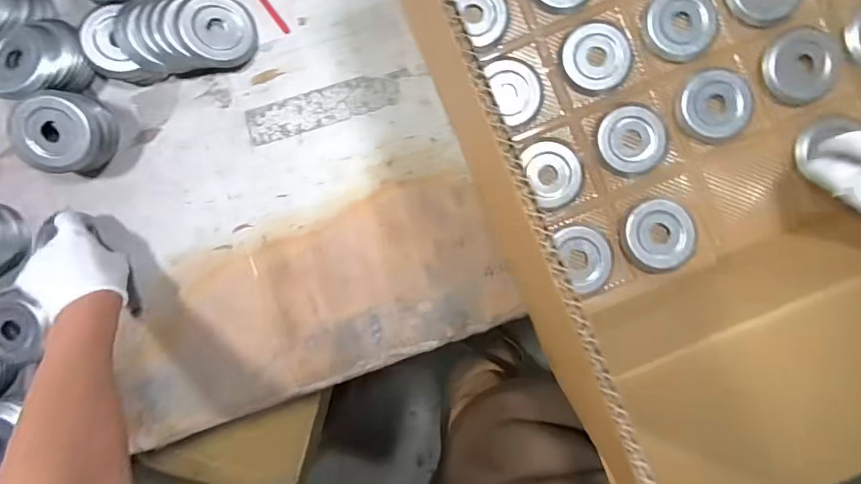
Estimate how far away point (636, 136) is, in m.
0.518
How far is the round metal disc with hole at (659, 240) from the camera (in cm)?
51.5
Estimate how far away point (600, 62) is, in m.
0.526
